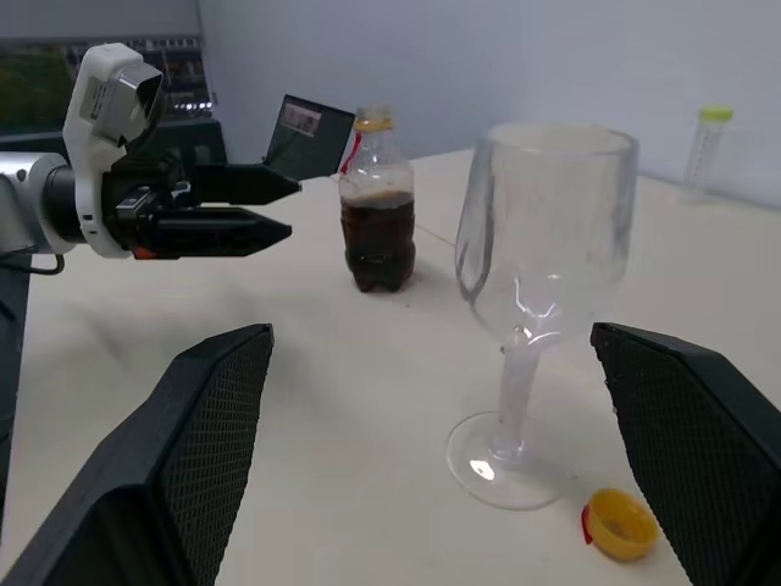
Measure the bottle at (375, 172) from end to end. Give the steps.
Physical span ~ 14.1 cm
Opposite edges: (374, 108), (379, 286)
Span in pixels = sqrt((379 - 374)**2 + (286 - 108)**2) = 178 px
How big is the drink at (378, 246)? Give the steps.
Physical span ~ 7.6 cm
Opposite edges: (378, 193), (378, 285)
Span in pixels = 285 - 193 = 92 px
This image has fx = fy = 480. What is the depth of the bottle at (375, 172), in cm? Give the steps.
Distance = focal length * physical span / span in pixels = 480 * 14.1 / 178 = 38.0 cm
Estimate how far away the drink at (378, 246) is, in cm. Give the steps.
Distance = focal length * physical span / span in pixels = 480 * 7.6 / 92 = 39.7 cm
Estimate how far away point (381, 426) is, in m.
0.282
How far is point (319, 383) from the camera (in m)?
0.314
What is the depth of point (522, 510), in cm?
23.3
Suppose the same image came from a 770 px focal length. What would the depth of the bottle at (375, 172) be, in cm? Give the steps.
Distance = focal length * physical span / span in pixels = 770 * 14.1 / 178 = 61.0 cm
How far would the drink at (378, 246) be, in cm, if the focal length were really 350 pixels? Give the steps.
Distance = focal length * physical span / span in pixels = 350 * 7.6 / 92 = 28.9 cm
